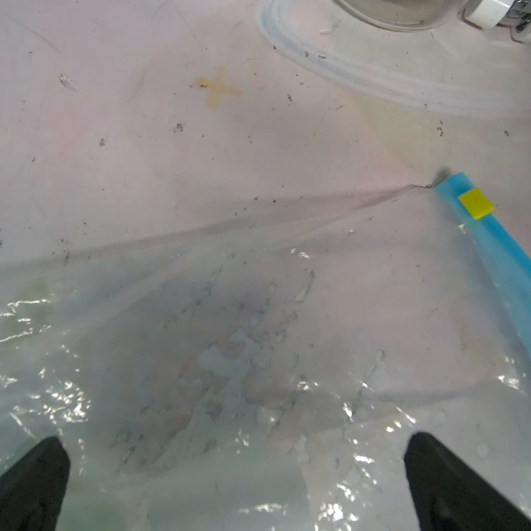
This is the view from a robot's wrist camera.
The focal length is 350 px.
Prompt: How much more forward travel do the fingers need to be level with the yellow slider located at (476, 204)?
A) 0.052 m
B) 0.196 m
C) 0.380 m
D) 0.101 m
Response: D

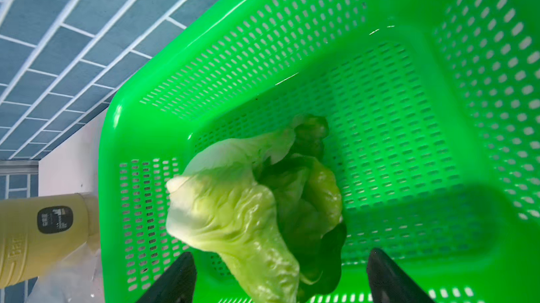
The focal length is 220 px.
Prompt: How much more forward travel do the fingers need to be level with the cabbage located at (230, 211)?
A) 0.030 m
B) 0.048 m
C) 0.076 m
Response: B

